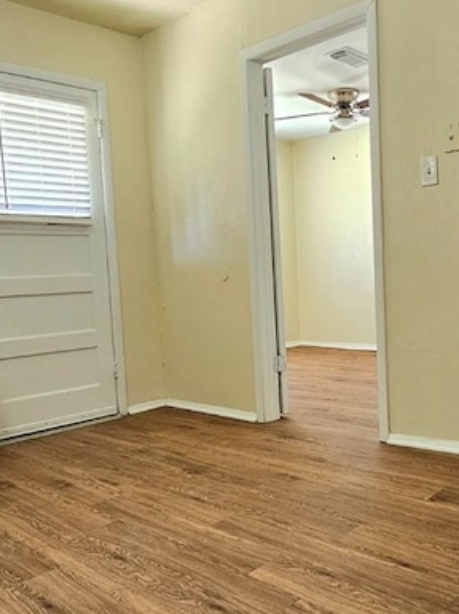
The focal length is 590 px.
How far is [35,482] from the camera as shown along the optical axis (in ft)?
9.39

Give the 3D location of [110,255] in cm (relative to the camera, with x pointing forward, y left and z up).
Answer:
(417, 75, 32)

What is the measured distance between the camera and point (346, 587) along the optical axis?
5.23 ft

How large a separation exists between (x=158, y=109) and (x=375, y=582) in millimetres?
3476

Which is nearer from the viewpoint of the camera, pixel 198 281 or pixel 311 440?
pixel 311 440

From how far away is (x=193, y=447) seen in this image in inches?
125

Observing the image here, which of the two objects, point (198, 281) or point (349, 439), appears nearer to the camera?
point (349, 439)

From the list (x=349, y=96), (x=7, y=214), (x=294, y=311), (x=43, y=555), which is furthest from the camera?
(x=294, y=311)

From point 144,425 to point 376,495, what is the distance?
6.32ft

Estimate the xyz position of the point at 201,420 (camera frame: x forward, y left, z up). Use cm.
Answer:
(381, 15, -73)

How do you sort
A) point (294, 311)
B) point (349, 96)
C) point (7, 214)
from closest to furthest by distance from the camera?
point (7, 214) → point (349, 96) → point (294, 311)

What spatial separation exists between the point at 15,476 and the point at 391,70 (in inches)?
103

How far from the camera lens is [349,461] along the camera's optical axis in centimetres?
268

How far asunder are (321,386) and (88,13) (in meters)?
2.95

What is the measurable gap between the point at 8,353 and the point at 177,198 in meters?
1.42

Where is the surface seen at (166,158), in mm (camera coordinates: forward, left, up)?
(4191, 385, 981)

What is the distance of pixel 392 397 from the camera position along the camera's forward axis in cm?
288

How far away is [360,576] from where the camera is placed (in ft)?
5.40

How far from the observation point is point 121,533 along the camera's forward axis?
216 centimetres

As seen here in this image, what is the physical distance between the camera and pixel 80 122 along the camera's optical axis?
13.3ft

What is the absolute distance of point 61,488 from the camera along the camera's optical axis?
273cm

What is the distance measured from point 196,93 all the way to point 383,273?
182 cm
